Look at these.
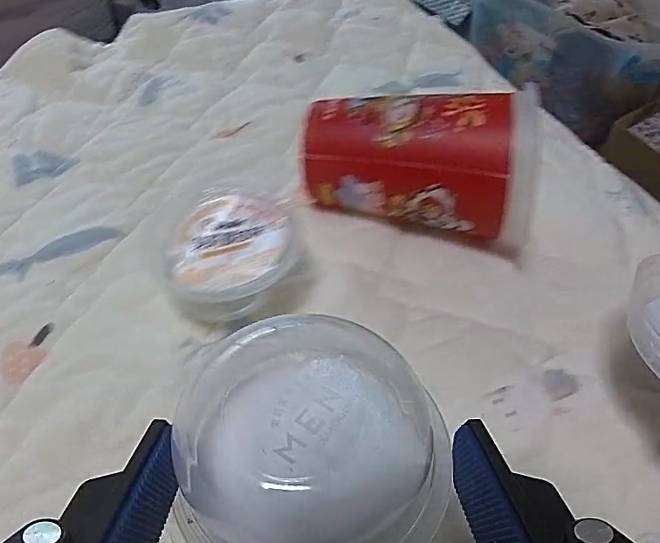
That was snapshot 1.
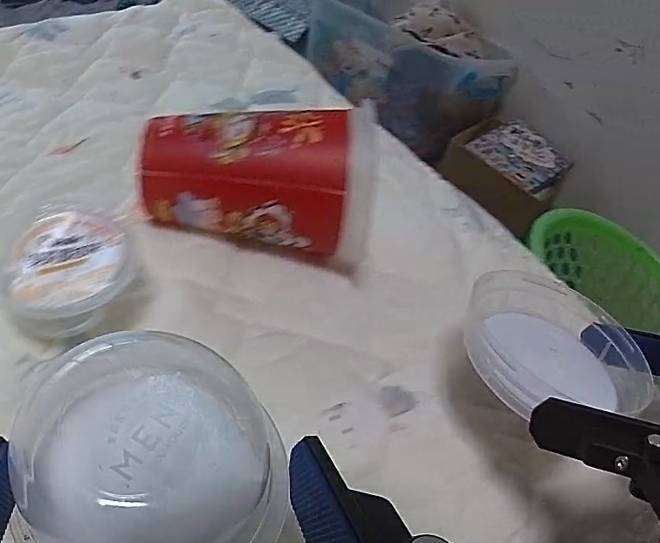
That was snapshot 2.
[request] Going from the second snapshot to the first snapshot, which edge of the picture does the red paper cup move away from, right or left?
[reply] left
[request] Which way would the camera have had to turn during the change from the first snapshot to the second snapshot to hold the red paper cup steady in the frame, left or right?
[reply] left
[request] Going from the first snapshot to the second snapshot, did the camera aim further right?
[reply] yes
